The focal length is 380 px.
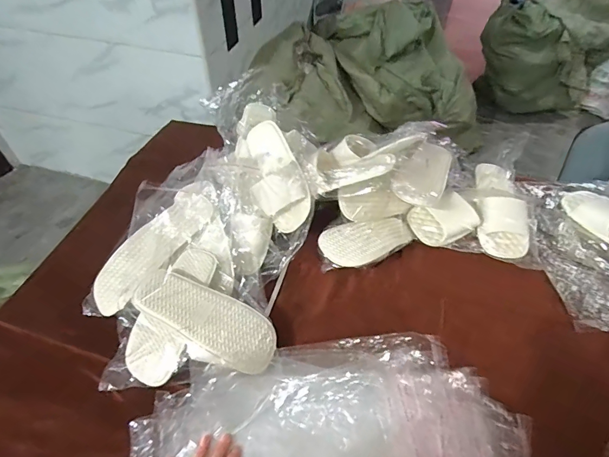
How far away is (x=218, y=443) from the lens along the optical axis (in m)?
0.535

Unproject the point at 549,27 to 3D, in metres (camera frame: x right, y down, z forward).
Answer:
(1.292, -1.060, 2.005)

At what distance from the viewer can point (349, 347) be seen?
0.588 m

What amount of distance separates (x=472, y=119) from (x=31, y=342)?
6.779 ft

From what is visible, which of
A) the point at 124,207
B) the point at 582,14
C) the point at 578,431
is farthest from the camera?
the point at 582,14

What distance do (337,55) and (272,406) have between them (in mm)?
1670

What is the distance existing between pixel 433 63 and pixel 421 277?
4.365 ft

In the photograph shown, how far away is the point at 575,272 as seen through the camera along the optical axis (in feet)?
2.435

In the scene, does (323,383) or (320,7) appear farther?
(320,7)

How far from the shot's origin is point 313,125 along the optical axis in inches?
67.15

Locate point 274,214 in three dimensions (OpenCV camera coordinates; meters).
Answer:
(-0.057, -0.026, 0.724)

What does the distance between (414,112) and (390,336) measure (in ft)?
4.571

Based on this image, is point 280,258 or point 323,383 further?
point 280,258

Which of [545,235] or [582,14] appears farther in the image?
[582,14]

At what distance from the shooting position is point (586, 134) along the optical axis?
117.9 cm

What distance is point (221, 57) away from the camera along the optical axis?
1.388 meters

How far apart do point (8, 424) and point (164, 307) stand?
0.281m

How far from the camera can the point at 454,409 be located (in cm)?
54.2

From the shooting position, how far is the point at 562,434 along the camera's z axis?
21.63 inches

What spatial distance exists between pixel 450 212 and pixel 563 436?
0.429 meters

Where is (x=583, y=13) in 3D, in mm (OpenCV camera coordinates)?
(1481, -1144, 2018)

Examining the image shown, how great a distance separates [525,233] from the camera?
0.789m

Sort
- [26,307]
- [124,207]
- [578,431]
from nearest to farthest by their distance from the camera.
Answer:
[578,431] → [26,307] → [124,207]
